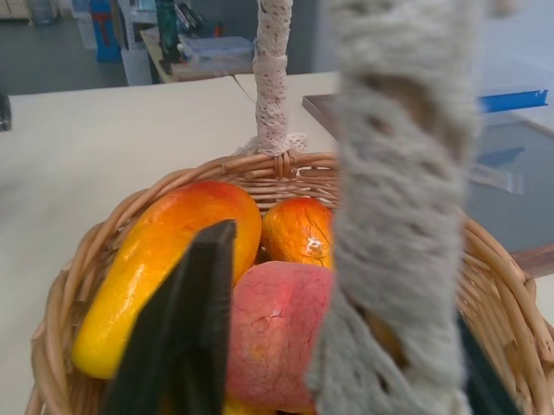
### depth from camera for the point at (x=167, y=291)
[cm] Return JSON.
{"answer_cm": 6.9}

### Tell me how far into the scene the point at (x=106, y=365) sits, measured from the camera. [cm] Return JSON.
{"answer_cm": 12.7}

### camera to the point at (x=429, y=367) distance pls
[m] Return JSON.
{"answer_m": 0.053}

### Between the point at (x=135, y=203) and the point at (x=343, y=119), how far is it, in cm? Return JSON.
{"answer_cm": 15.4}

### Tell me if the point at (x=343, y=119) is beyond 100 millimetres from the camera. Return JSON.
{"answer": false}

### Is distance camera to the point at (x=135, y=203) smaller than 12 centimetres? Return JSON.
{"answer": false}

